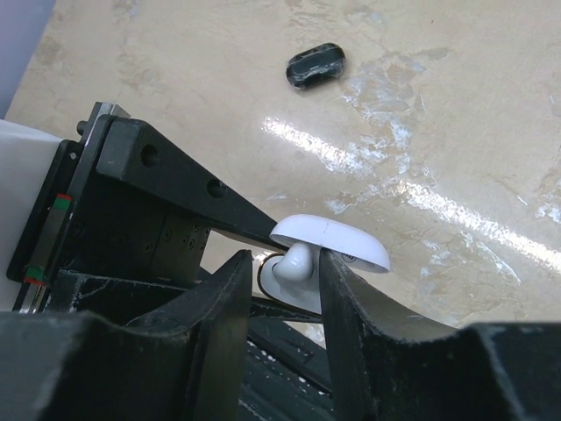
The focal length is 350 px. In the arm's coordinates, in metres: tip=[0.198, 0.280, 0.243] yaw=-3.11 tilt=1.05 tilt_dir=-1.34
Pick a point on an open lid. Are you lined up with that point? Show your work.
Open lid: pixel (338, 241)
Going straight down, the gripper lands at: (284, 257)
Offset right in the image ≈ 0.024 m
Offset up in the image ≈ 0.006 m
Image right, in the arm's axes = (cos(yaw), sin(yaw)) = (cos(-3.11), sin(-3.11)) = (-1.000, -0.032)
Image up, in the arm's axes = (-sin(yaw), cos(yaw)) = (0.032, -1.000)
Move = offset right × image right + offset up × image up = 0.024 × (-1.000, -0.032) + 0.006 × (0.032, -1.000) = (-0.024, -0.007) m
Goal = tip + move = (0.198, 0.280) + (-0.024, -0.007) = (0.174, 0.273) m
Length of the move = √((-0.024)² + (-0.007)²) = 0.025 m
Lined up (within 0.02 m)? 0.025 ≥ 0.02, so no
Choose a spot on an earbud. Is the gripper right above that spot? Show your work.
Earbud: pixel (294, 261)
Going straight down, the gripper lands at: (284, 257)
Offset right in the image ≈ 0.007 m
Offset up in the image ≈ -0.002 m
Image right, in the arm's axes = (cos(yaw), sin(yaw)) = (cos(-3.11), sin(-3.11)) = (-1.000, -0.032)
Image up, in the arm's axes = (-sin(yaw), cos(yaw)) = (0.032, -1.000)
Move = offset right × image right + offset up × image up = 0.007 × (-1.000, -0.032) + (-0.002) × (0.032, -1.000) = (-0.007, 0.002) m
Goal = tip + move = (0.198, 0.280) + (-0.007, 0.002) = (0.191, 0.282) m
Length of the move = √((-0.007)² + 0.002²) = 0.007 m
Lined up (within 0.02 m)? 0.007 < 0.02, so yes
